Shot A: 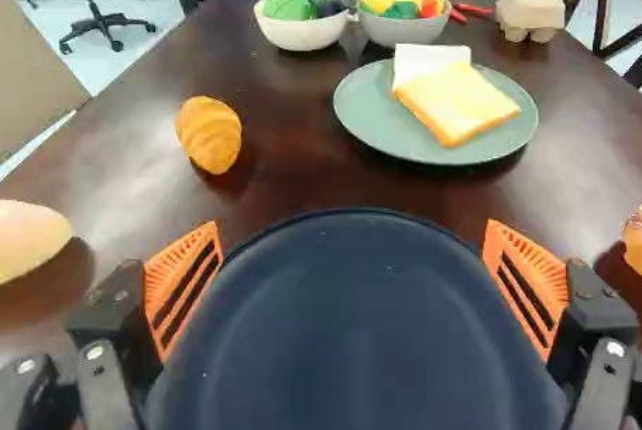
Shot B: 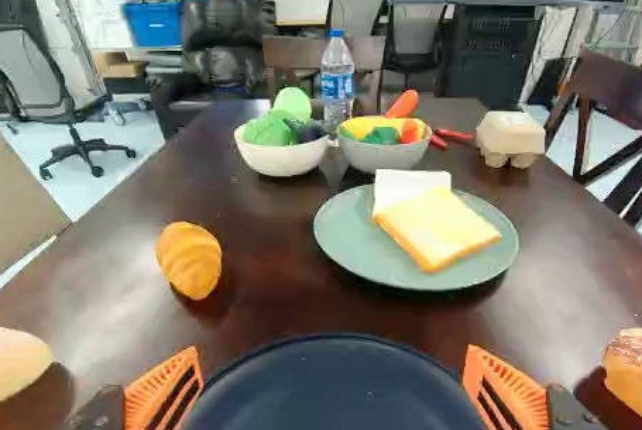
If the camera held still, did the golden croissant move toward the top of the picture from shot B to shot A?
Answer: Yes
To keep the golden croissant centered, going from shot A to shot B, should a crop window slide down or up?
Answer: Down
